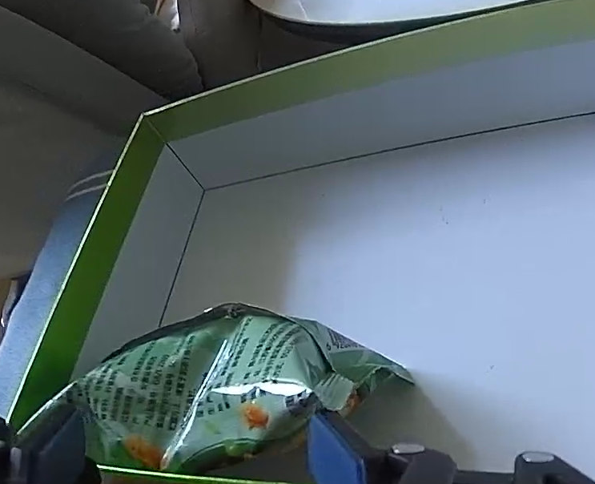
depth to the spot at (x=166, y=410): 200 mm
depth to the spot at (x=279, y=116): 304 mm
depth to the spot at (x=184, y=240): 336 mm
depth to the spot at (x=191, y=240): 337 mm
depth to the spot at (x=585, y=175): 248 mm
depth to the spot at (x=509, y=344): 218 mm
